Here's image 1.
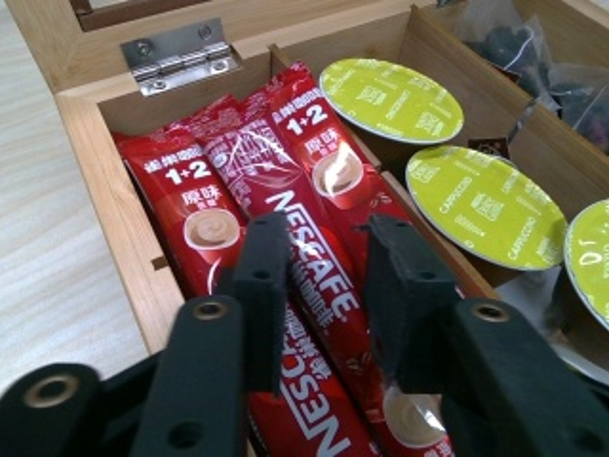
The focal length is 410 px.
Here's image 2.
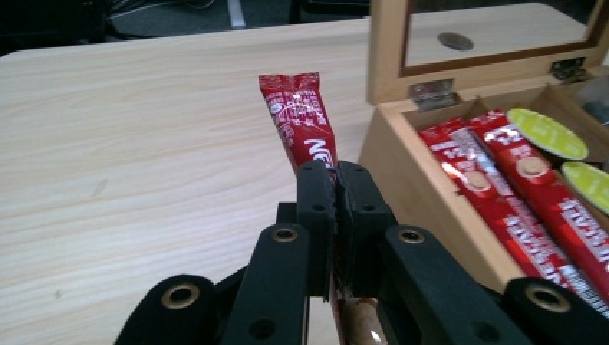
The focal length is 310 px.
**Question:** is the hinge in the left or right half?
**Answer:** right

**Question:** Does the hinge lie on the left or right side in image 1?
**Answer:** left

